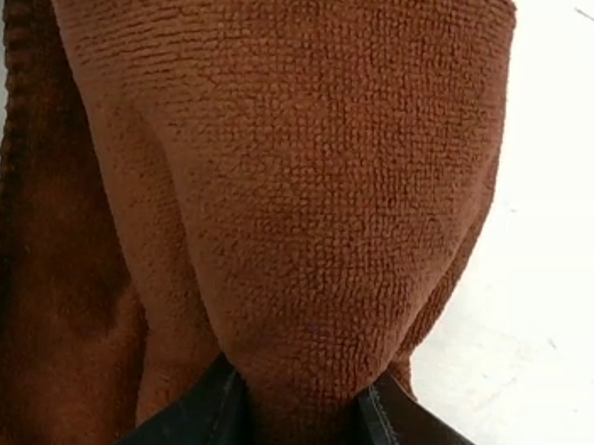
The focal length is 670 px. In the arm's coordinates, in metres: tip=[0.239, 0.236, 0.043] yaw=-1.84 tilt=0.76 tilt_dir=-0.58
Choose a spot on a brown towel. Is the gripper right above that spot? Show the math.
Brown towel: pixel (276, 66)
Going straight down, the gripper lands at: (266, 326)
Offset right in the image ≈ -0.013 m
Offset up in the image ≈ 0.058 m
Image right, in the arm's axes = (cos(yaw), sin(yaw)) = (cos(-1.84), sin(-1.84)) = (-0.266, -0.964)
Image up, in the arm's axes = (-sin(yaw), cos(yaw)) = (0.964, -0.266)
Move = offset right × image right + offset up × image up = -0.013 × (-0.266, -0.964) + 0.058 × (0.964, -0.266) = (0.059, -0.003) m
Target = tip + move = (0.239, 0.236) + (0.059, -0.003) = (0.298, 0.233) m
Length of the move = √(0.059² + (-0.003)²) = 0.059 m
Lined up (within 0.02 m)? 0.059 ≥ 0.02, so no
